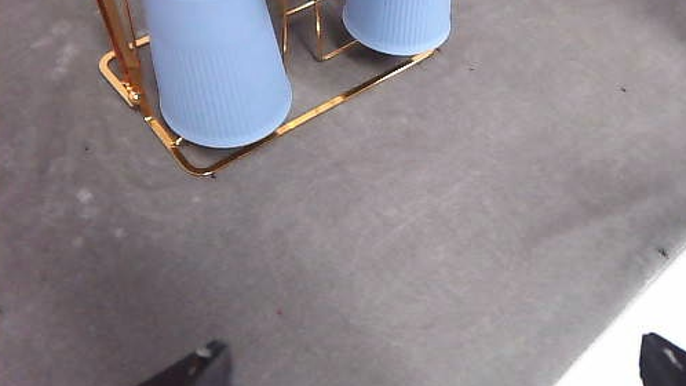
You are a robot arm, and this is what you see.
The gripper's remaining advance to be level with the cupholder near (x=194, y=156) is 31.6cm.
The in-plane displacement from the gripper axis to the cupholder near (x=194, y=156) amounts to 17.0cm left and 5.1cm down.
